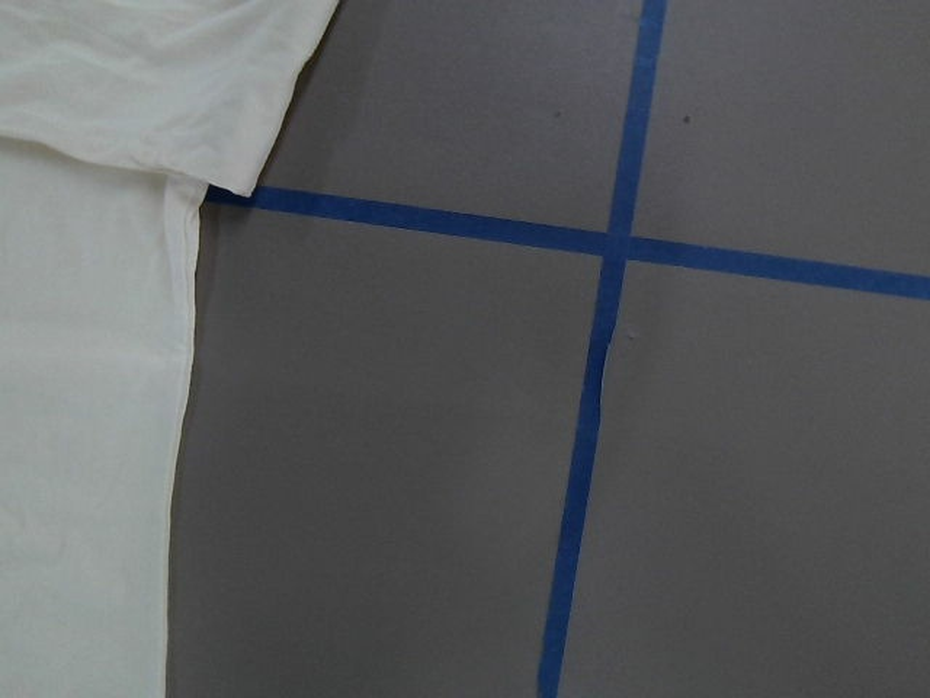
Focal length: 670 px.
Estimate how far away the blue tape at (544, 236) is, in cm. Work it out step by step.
Physical size ≈ 17.1 cm
Opposite edges: (209, 190), (605, 244)
Size in pixels = sqrt((605 - 209)^2 + (244 - 190)^2) = 400 px
Depth = focal length * physical size / size in pixels = 670 * 17.1 / 400 = 28.6 cm
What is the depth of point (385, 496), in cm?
29.1
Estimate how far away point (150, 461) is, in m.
0.290
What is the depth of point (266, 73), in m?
0.271
